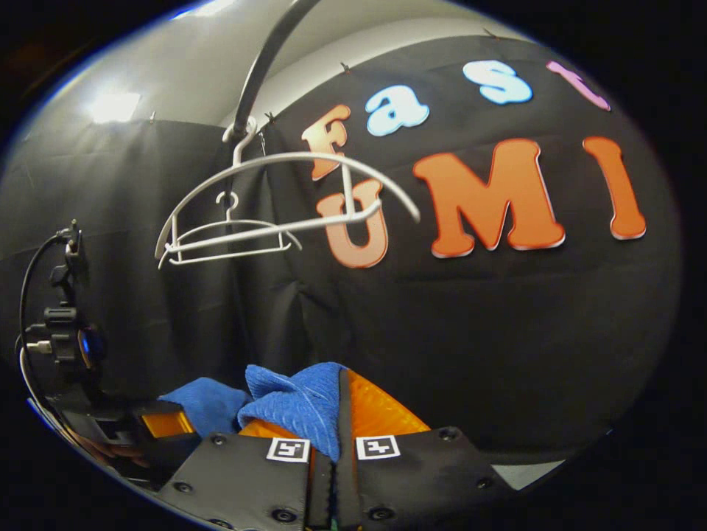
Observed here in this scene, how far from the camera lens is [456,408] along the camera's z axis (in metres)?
0.646

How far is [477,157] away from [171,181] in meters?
1.128

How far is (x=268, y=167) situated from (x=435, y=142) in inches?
32.67

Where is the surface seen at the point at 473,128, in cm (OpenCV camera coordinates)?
(35.2, -43.6, 49.2)

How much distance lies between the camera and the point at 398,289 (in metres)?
0.749

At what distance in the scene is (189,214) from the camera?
77.3 cm

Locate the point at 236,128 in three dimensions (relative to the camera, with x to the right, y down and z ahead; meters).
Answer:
(-0.155, -0.218, 0.242)

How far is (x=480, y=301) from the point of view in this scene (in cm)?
57.2

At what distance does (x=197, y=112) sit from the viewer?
54.47 inches

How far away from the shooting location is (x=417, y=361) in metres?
0.740

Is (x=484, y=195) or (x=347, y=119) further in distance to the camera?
(x=347, y=119)

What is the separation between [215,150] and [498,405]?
5.613 ft

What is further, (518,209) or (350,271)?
(350,271)

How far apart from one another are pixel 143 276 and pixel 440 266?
1.014m

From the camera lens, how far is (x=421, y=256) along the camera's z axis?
673mm

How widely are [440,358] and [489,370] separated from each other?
0.180m

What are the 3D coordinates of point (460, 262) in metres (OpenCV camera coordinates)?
(0.297, -0.012, 0.599)

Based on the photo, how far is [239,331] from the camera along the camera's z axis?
2.840 feet

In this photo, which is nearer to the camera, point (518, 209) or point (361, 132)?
point (518, 209)

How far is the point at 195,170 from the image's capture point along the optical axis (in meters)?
0.802

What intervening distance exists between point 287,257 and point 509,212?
0.917 m
